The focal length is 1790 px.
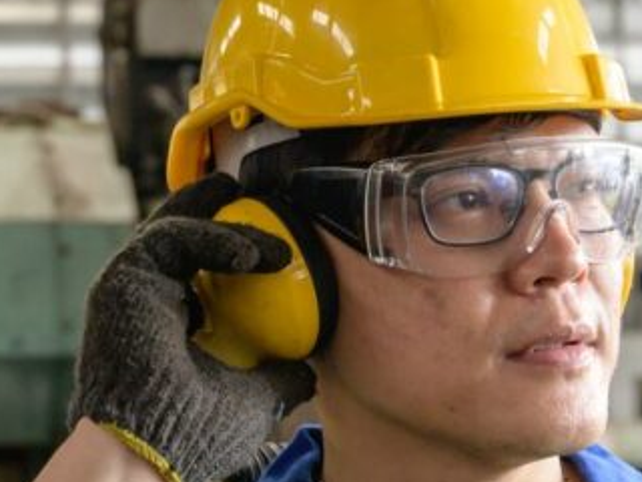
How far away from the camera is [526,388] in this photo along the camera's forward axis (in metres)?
1.37

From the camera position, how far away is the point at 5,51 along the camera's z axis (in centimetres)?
1069

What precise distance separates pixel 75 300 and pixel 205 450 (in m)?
4.02

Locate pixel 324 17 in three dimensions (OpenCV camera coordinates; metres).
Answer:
(0.00, -0.18, 1.47)

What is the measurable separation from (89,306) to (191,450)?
133mm

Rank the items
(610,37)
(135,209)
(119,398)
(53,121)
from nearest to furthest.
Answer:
1. (119,398)
2. (135,209)
3. (53,121)
4. (610,37)

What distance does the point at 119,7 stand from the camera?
4.37 m

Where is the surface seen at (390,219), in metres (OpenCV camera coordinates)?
(0.05, -0.02, 1.40)

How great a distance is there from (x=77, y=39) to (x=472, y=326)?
375 inches

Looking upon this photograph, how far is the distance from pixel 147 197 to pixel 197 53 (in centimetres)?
36

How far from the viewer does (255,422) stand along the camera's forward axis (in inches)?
54.6

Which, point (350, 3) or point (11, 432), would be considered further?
point (11, 432)

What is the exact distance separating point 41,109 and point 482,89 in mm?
4535

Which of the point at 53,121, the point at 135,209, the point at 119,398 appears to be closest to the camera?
the point at 119,398

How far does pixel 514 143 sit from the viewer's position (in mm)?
1425

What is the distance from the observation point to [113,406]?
4.27 feet

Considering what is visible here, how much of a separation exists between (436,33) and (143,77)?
2.89 metres

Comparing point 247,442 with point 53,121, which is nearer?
point 247,442

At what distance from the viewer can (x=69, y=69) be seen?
34.9 ft

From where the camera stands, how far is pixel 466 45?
1424 mm

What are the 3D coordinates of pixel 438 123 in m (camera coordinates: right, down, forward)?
(0.09, -0.09, 1.44)

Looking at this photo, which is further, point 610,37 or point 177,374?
point 610,37

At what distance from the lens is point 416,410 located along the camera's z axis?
1401mm
